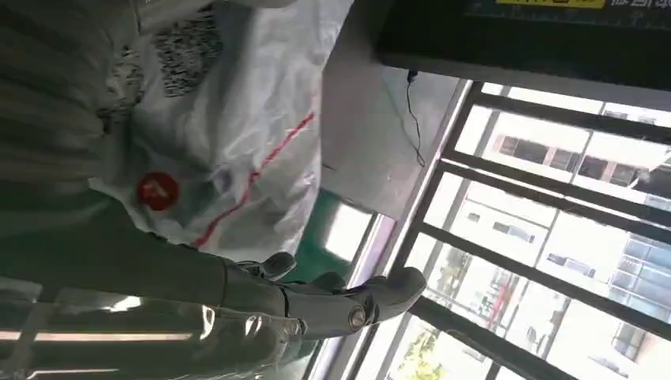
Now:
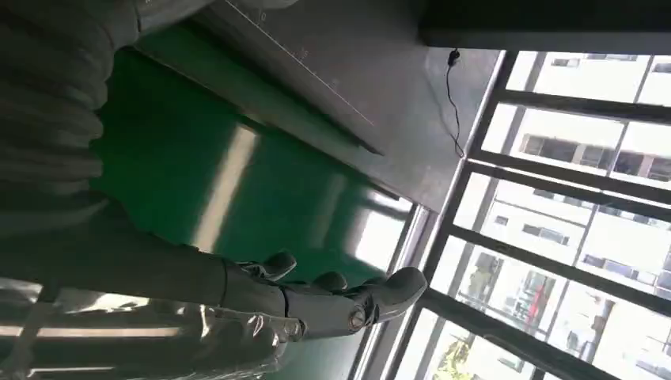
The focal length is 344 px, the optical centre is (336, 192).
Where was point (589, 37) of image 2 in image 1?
[527, 76]
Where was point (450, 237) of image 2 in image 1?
[420, 235]
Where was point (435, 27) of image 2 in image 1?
[389, 49]
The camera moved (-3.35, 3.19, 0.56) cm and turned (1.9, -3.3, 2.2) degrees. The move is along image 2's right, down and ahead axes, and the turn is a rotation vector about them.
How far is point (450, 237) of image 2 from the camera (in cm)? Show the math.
Same point in image 1: (420, 235)
Lens distortion: small
Corrected for the turn = (420, 235) rotated by (-1.9, 3.3, -2.2) degrees = (444, 244)
Shift in y = 244 - 237 = 7 px, too small to triangulate
Depth: about 214.0 cm
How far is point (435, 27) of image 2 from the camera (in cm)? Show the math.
Same point in image 1: (389, 49)
Lens distortion: small
Corrected for the turn = (389, 49) rotated by (-1.9, 3.3, -2.2) degrees = (403, 59)
Shift in x = 403 - 435 = -32 px
Pixels from centre = 403 - 336 = 67 px
Depth = (focal length * move right - pixels from centre * move ahead) / shift = (344 * (-3.35) - 67 * 0.56) / (-32) = (-1152.4 - 37.52) / (-32) = -1189.92 / (-32) = 37.2 cm
